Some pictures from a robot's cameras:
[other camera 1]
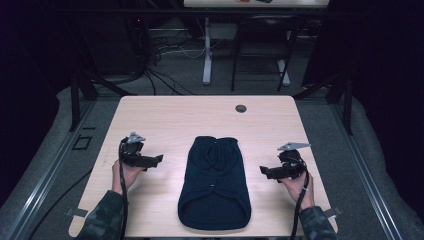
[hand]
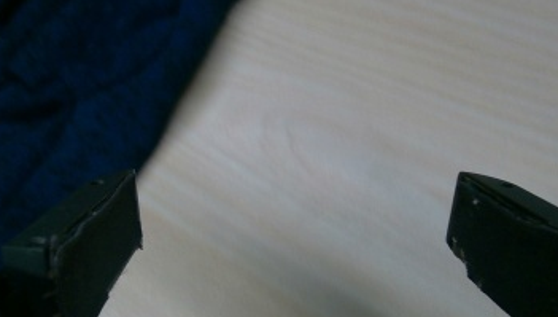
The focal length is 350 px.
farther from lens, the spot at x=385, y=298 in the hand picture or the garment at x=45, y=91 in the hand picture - the garment at x=45, y=91 in the hand picture
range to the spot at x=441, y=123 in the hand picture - 0.171 meters
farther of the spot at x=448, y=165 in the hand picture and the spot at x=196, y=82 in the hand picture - the spot at x=196, y=82 in the hand picture
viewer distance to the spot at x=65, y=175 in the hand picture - 0.167 meters
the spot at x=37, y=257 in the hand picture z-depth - 0.055 meters
